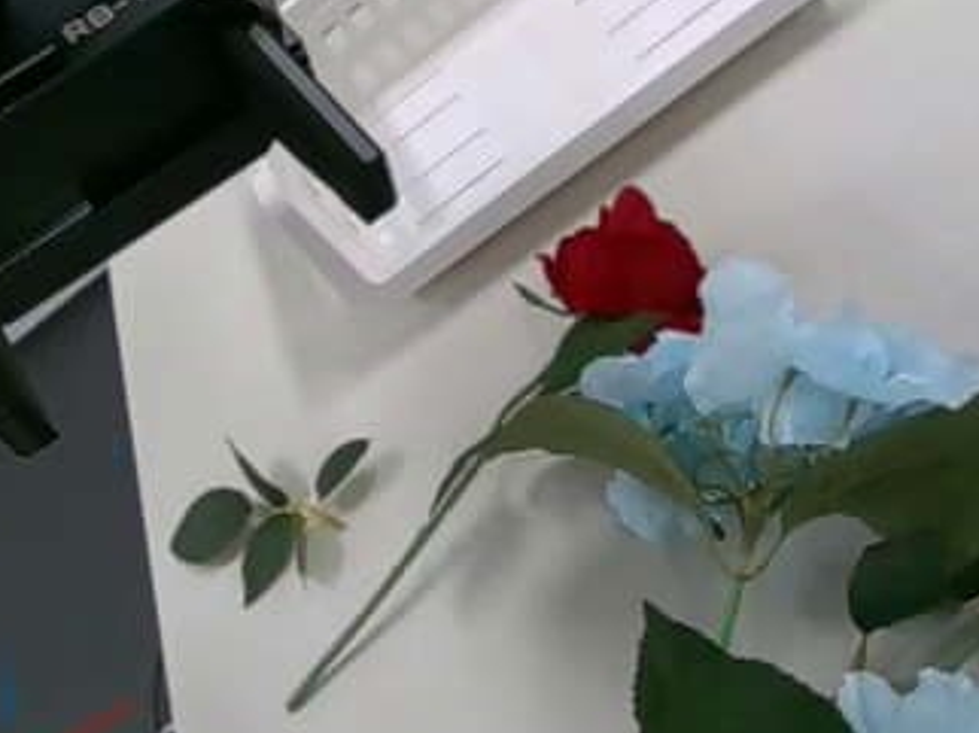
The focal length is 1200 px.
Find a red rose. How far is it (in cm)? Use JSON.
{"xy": [627, 257], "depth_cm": 60.1}
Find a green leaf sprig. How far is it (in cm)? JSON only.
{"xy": [266, 536], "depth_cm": 70.9}
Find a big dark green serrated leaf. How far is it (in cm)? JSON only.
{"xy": [560, 427], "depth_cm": 50.1}
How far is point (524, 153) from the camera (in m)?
0.787
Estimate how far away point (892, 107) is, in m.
0.627
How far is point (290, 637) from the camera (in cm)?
65.4
